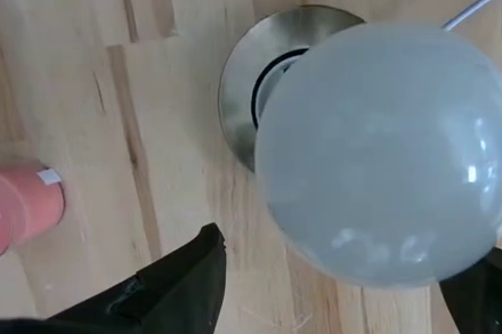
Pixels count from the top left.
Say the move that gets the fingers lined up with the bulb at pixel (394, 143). right by 0.8 cm; up by 3.7 cm
